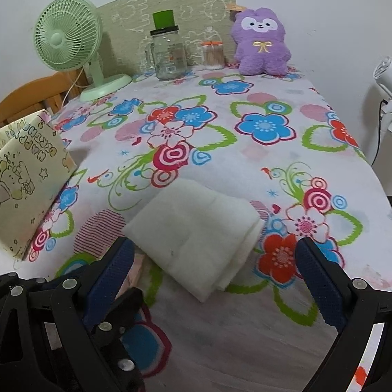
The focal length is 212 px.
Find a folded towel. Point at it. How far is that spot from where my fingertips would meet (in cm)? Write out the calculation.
Where the fingertips would meet: at (215, 239), depth ~ 12.9 cm
Folded towel: at (195, 237), depth ~ 13.8 cm
Ahead = object depth - fingertip depth = 13.8 - 12.9 = 0.9 cm
Right of the fingertips ~ -1.4 cm
Down from the fingertips ~ 0.2 cm
Total distance = sqrt(ahead**2 + right**2 + down**2) = sqrt(0.9**2 + (-1.4)**2 + 0.2**2) = 1.7 cm
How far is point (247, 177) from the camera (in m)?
0.21
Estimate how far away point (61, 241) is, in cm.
16.7
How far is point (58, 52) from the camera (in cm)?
34.9
